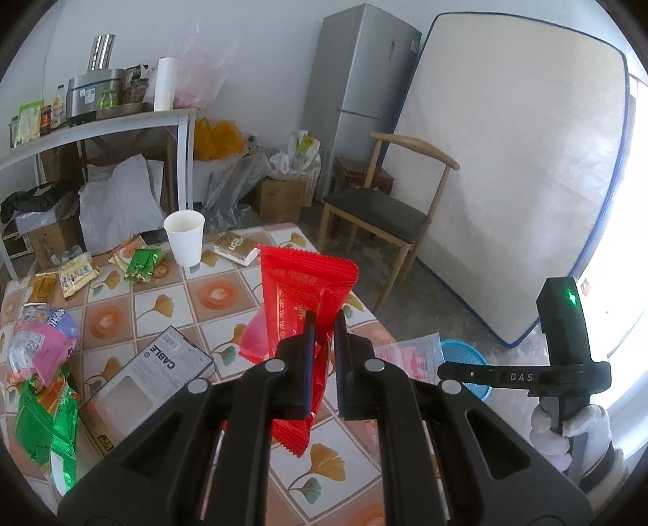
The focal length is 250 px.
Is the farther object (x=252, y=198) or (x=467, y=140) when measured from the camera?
(x=252, y=198)

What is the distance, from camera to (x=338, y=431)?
22.6 centimetres

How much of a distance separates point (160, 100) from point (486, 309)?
165.6cm

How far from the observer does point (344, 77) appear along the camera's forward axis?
1360mm

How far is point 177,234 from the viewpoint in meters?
0.344

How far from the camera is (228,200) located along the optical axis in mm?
1193

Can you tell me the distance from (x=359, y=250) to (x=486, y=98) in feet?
3.957

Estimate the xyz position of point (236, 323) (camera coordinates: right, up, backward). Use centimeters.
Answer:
(-12.5, -9.3, -32.8)

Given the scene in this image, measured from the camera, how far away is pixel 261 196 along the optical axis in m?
1.404

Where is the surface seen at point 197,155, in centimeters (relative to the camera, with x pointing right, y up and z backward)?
(-83.3, 66.2, -136.6)

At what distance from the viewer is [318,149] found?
158.7 centimetres

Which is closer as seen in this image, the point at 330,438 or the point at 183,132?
the point at 330,438

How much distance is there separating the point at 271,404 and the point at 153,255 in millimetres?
402

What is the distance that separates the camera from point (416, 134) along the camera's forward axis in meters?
1.416

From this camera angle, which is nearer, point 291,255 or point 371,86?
point 291,255

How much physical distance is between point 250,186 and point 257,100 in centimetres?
95.3

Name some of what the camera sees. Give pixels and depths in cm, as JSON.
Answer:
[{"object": "tabletop", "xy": [211, 291], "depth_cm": 36.5}, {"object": "red wrapper", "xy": [301, 307], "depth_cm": 11.7}]

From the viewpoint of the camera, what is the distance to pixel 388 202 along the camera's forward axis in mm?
1059
